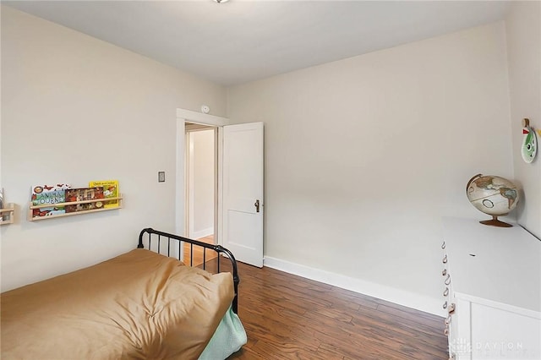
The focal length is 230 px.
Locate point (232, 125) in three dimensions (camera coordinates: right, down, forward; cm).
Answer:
(-58, -82, 349)

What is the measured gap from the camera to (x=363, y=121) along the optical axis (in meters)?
2.54

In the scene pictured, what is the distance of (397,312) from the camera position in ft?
7.39

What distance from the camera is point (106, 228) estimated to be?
2.28 metres

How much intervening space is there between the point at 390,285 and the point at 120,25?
356 cm

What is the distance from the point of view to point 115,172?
7.68 feet

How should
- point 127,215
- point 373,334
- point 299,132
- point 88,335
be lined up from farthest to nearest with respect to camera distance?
point 299,132, point 127,215, point 373,334, point 88,335

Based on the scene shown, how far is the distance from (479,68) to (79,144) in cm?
359

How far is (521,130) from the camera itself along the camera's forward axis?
1.67 meters

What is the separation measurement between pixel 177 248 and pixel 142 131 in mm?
1455

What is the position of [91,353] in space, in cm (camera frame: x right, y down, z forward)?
(-86, 84, 112)

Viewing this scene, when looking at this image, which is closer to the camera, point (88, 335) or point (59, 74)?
point (88, 335)

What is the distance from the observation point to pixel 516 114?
177 cm

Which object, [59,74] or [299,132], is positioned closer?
[59,74]

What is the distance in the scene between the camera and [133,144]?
2479mm

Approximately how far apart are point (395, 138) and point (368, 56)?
3.07 ft

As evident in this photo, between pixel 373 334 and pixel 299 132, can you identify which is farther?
pixel 299 132

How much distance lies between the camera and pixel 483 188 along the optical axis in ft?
5.64

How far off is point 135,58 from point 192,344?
2.72m

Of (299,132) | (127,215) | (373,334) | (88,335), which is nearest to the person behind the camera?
(88,335)

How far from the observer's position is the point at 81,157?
2.11m

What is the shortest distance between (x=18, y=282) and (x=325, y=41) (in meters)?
3.30

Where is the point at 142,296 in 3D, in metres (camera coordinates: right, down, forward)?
(-0.88, 0.79, 1.58)
